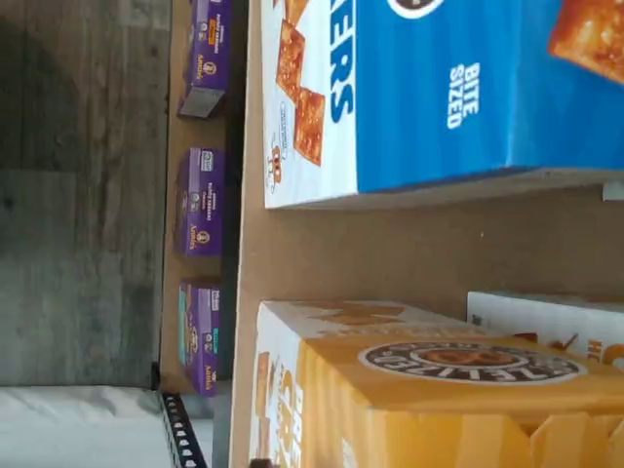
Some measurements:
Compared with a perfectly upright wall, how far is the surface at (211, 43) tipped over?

about 88°

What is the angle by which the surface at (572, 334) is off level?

about 88°

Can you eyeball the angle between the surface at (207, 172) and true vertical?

about 88°

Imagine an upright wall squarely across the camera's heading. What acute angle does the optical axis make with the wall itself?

about 17°

